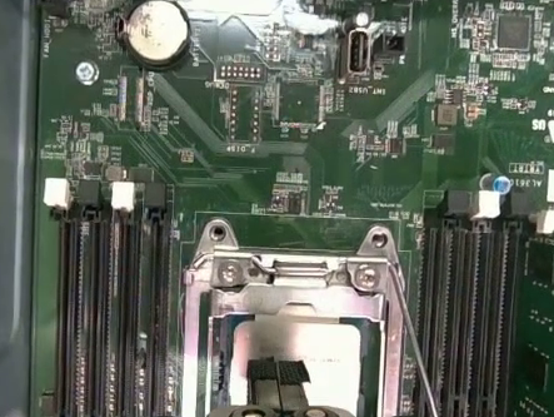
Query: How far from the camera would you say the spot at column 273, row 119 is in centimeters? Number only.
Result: 17.2
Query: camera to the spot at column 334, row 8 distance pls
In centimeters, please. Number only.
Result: 17.2
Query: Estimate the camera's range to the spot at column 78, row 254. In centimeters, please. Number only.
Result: 16.6
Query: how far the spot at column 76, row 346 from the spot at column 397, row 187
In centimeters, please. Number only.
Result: 12.5
